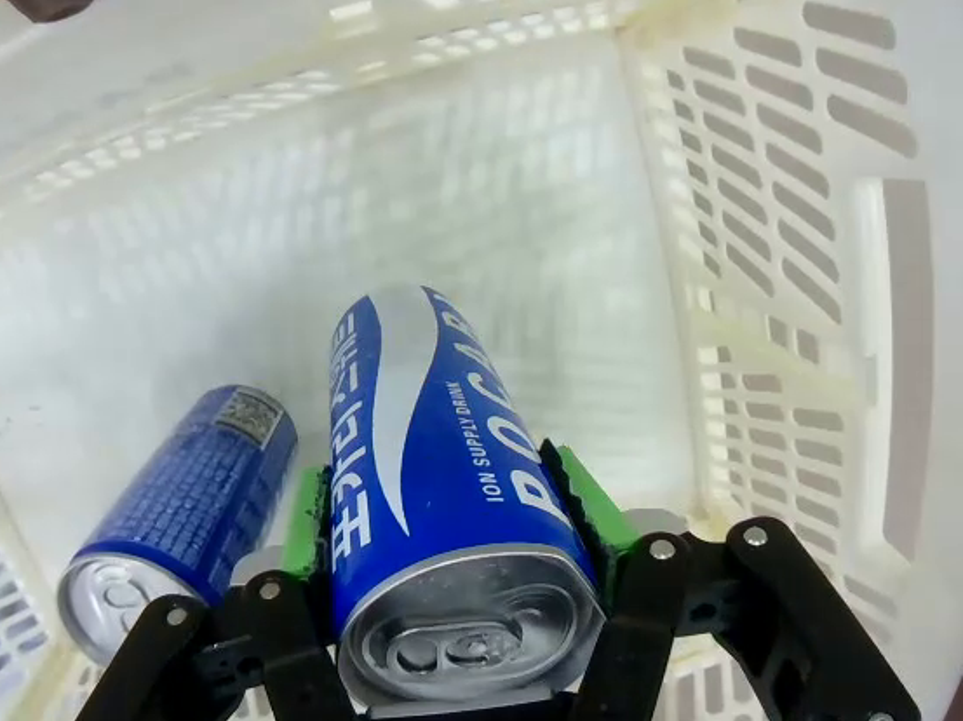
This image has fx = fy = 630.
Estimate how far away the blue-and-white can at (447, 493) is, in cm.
13.1
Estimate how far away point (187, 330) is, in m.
0.264
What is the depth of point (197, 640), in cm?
9.5
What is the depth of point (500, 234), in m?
0.257
